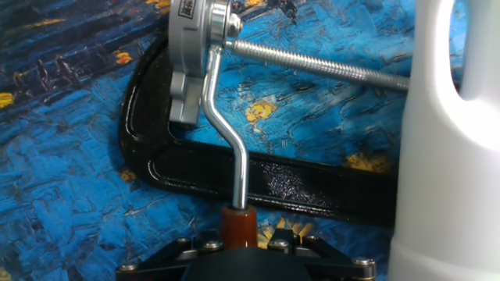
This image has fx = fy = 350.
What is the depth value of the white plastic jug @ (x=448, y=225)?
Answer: It's about 21.7 centimetres away.
